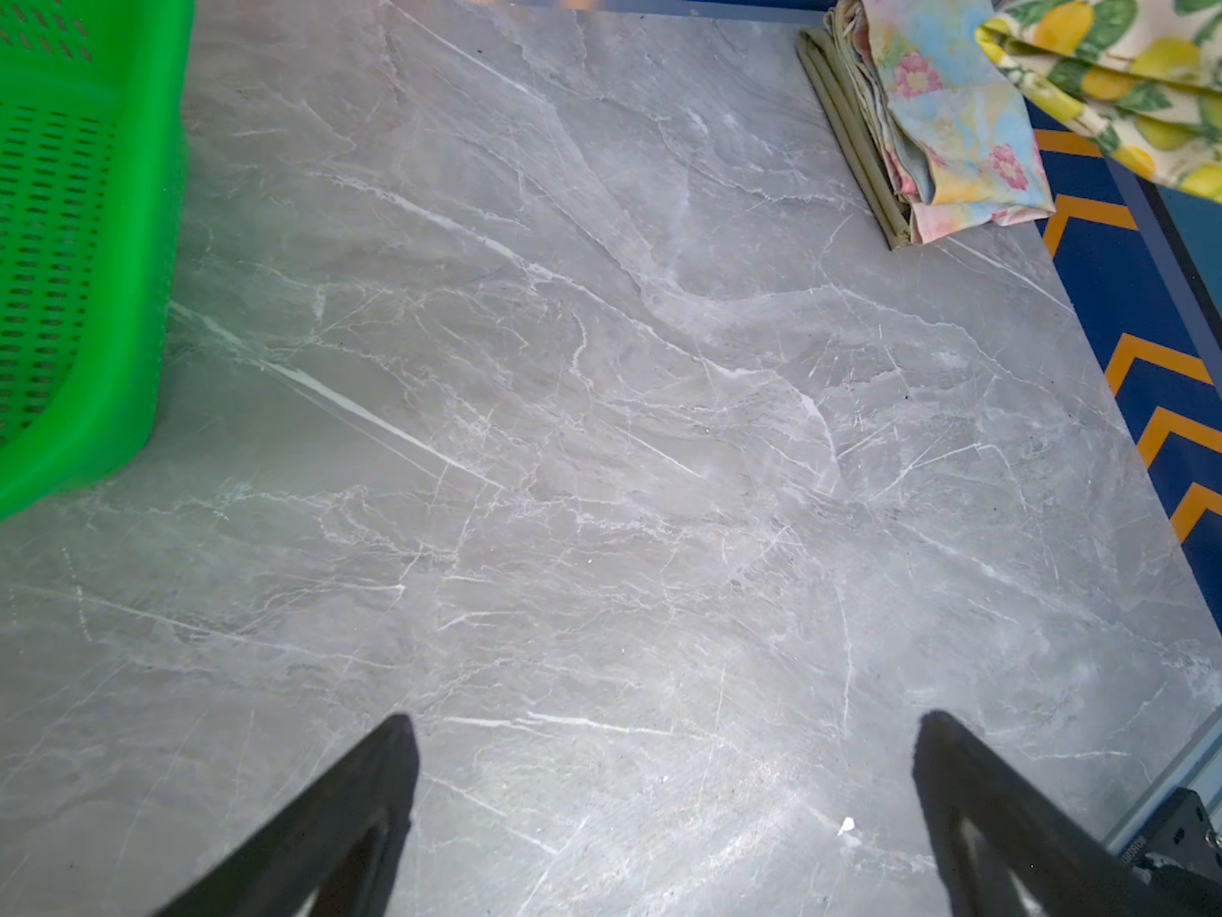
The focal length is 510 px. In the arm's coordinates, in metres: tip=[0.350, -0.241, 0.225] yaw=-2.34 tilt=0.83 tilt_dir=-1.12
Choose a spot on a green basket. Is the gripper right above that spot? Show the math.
Green basket: pixel (70, 71)
Spot straight below the gripper: (531, 661)
Gap right in the image ≈ -0.245 m
Gap up in the image ≈ 0.266 m
Image right, in the arm's axes = (cos(yaw), sin(yaw)) = (cos(-2.34), sin(-2.34)) = (-0.696, -0.718)
Image up, in the arm's axes = (-sin(yaw), cos(yaw)) = (0.718, -0.696)
Move = gap right * image right + gap up * image up = -0.245 * (-0.696, -0.718) + 0.266 * (0.718, -0.696) = (0.362, -0.009) m
New position = tip + move = (0.350, -0.241) + (0.362, -0.009) = (0.712, -0.250) m
Length of the move = sqrt(0.362^2 + (-0.009)^2) = 0.362 m
Lined up (within 0.02 m)? 0.362 >= 0.02, so no
